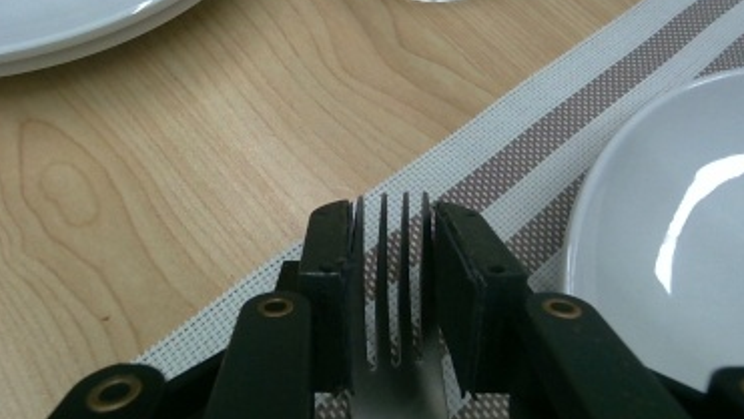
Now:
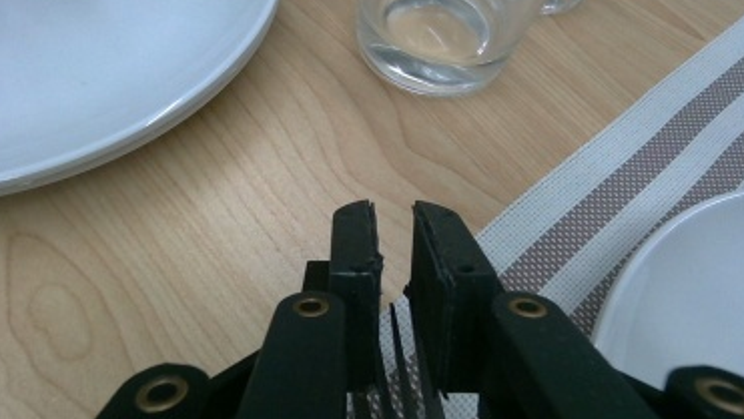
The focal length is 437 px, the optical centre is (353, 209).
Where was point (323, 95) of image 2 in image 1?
[319, 1]
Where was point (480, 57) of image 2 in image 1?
out of view
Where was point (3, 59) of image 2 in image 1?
out of view
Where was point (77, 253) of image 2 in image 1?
[84, 137]
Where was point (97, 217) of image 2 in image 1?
[102, 106]
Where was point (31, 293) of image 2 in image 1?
[41, 170]
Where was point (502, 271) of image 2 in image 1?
[494, 154]
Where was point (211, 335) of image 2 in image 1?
[210, 206]
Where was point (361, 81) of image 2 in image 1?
out of view
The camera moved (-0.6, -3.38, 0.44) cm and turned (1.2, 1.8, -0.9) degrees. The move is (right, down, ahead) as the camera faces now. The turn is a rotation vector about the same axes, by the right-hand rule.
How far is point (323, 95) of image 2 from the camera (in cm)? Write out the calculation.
Match in image 1: (319, 1)
Lens distortion: small
Without the rotation = (319, 1) rotated by (-1.2, -1.8, 0.9) degrees = (309, 11)
Parallax in y = 11 − 95 = -84 px
Pixels from centre = 11 − 209 = -198 px
Depth = (focal length × move down − pixels from centre × move ahead) / parallax = (437 × (-3.38) − (-198) × 0.44) / (-84) = (-1477.06 − (-87.12)) / (-84) = -1389.94 / (-84) = 16.5 cm
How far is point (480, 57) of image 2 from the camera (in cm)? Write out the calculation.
Match in image 1: out of view, so can't triangulate
Estimated depth ≈ 16.3 cm
